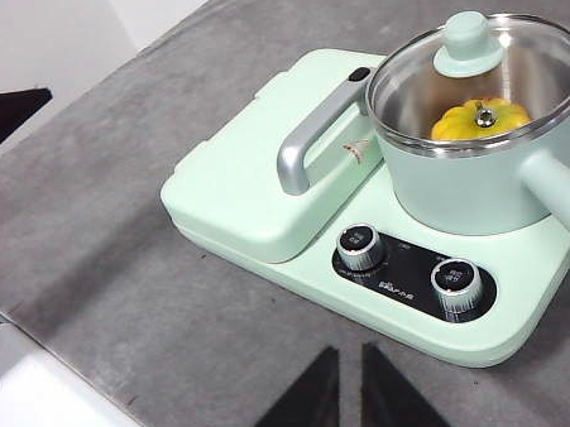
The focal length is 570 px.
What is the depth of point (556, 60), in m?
0.41
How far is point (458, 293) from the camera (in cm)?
37.8
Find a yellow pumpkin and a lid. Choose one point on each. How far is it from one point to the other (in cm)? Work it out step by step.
Yellow pumpkin: at (456, 125), depth ≈ 43.4 cm
Lid: at (523, 60), depth ≈ 42.8 cm
Offset across the image ≈ 6.8 cm
Depth offset = 43.4 − 42.8 = 0.6 cm
Straight-line distance = √(offset across the image² + depth offset²) = √(6.8² + 0.6²) = 6.8 cm
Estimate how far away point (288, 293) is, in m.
0.51
